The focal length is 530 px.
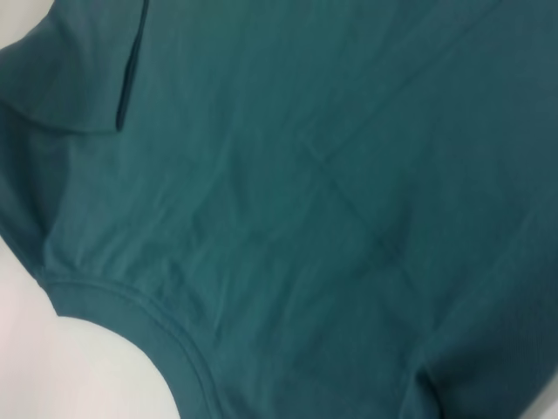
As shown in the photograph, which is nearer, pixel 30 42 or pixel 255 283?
pixel 255 283

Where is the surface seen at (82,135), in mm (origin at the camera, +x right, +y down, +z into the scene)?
(-147, -55, 389)

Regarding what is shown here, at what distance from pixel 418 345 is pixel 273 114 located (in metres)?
0.144

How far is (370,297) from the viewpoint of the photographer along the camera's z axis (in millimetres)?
227

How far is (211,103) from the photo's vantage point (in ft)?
1.051

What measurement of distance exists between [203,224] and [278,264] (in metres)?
0.059

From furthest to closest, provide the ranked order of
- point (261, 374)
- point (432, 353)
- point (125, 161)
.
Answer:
1. point (125, 161)
2. point (261, 374)
3. point (432, 353)

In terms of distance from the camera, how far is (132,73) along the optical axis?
37.7 cm

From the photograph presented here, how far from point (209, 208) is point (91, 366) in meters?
0.126

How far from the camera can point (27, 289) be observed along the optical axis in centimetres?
39.1

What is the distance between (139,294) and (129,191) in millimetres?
70

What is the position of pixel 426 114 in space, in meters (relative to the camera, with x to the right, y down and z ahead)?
(0.063, -0.043, 0.233)

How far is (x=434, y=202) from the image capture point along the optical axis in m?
0.221

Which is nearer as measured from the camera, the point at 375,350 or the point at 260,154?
the point at 375,350

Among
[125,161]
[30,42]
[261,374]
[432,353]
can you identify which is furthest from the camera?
[30,42]

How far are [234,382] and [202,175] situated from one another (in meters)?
0.117

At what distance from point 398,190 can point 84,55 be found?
0.291 meters

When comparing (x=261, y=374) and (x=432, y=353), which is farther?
(x=261, y=374)

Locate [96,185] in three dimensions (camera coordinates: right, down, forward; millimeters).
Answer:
(-129, -18, 364)

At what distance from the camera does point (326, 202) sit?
0.252 meters

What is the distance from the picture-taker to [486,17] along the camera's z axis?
0.748ft

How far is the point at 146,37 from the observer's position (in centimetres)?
37.8

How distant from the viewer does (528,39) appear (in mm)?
214
